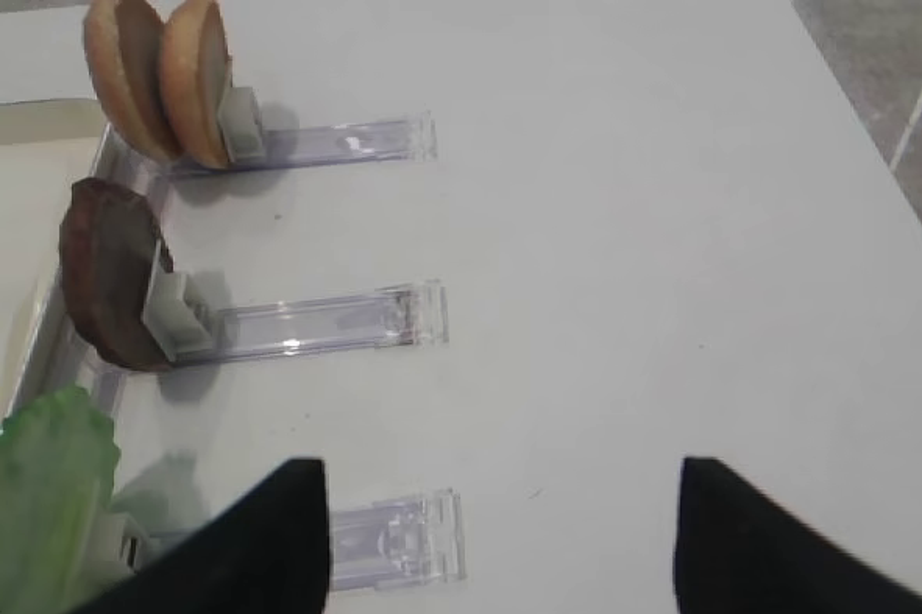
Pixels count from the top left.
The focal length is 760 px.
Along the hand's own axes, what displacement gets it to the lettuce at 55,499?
left 6.3 in / down 3.3 in / forward 5.3 in

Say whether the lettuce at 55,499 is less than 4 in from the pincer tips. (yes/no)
no

